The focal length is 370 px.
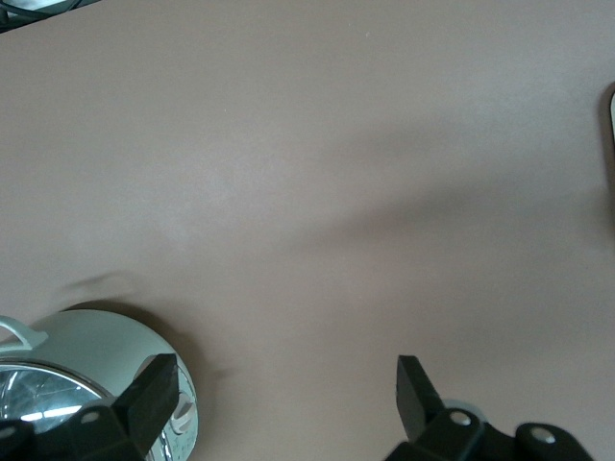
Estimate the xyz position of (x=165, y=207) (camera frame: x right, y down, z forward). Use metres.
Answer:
(-0.170, -0.031, 0.436)

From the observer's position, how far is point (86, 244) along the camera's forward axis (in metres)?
0.45

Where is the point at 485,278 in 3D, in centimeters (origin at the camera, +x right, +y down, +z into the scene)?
(21.0, 5.2, 44.4)

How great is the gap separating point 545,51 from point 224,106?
1.168ft

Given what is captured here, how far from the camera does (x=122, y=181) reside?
43.2 cm

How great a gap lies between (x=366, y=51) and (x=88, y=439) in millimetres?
415

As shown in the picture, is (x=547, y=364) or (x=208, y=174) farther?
(x=547, y=364)

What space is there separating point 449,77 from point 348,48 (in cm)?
11.5

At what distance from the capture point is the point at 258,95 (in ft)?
1.36

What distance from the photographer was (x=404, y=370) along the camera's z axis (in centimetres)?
13.7

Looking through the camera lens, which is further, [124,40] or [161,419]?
[124,40]

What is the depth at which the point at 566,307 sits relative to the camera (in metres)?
0.45

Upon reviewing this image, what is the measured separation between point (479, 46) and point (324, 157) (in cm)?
20.5

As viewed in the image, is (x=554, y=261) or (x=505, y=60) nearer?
(x=505, y=60)

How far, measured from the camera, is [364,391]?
1.545ft

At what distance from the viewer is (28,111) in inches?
16.54

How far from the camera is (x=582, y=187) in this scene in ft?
1.39
